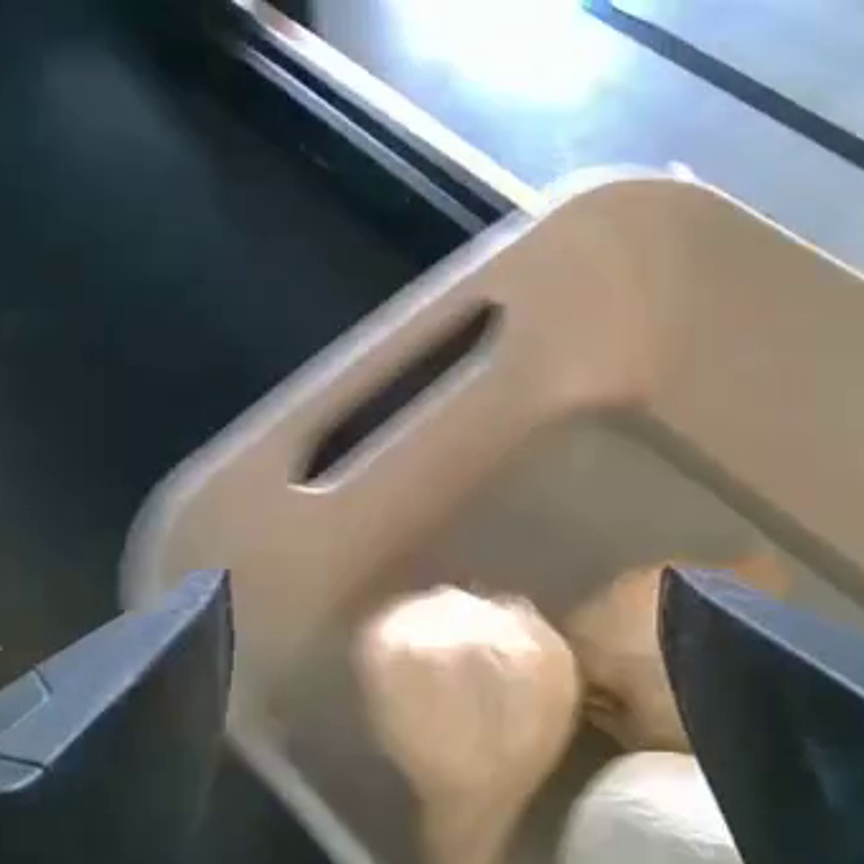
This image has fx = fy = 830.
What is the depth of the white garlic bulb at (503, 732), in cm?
16.3
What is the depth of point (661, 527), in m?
0.208
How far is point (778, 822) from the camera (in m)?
0.080
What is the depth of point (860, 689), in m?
0.069
